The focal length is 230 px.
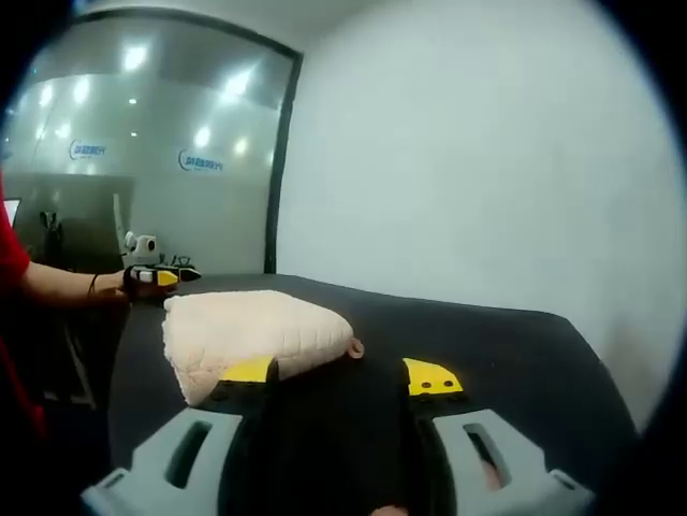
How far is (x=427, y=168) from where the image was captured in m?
0.61

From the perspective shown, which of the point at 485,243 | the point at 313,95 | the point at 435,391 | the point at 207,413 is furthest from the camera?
the point at 313,95

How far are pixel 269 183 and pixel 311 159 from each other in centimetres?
32.8

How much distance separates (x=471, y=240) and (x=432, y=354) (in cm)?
39.8

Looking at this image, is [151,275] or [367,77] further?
[367,77]

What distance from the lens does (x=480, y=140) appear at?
484 millimetres

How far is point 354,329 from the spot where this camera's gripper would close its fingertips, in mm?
233

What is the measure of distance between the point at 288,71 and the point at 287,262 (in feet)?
4.30

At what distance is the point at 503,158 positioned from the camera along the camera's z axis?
1.452 feet

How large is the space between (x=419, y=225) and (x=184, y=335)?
25.07 inches

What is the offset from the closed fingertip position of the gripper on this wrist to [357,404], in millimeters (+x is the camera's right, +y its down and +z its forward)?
(1, 68, 32)

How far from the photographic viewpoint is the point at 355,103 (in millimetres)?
822

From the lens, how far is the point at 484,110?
0.46 m

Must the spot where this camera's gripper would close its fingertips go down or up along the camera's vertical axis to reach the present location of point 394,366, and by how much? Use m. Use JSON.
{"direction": "down", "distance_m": 0.067}

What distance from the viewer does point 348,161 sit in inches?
33.47

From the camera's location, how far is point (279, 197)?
121.2 centimetres

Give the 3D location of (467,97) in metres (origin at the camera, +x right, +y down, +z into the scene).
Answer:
(0.379, -0.484, 0.484)

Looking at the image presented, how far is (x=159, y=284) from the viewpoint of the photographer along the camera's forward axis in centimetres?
32.0

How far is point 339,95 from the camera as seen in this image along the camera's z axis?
894 millimetres

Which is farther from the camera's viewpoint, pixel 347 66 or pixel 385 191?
pixel 347 66

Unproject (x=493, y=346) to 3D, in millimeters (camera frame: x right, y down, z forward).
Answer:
(218, 131, 257)

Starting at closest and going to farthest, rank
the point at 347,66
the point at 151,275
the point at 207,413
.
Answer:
1. the point at 207,413
2. the point at 151,275
3. the point at 347,66

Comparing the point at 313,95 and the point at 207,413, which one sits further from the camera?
the point at 313,95

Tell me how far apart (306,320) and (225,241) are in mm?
1028

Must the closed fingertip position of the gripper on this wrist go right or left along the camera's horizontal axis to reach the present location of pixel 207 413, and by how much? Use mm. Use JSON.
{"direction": "left", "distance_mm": 57}

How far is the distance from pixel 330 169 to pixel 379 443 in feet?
3.14

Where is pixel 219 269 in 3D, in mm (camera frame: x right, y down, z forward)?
(-627, 65, 1033)
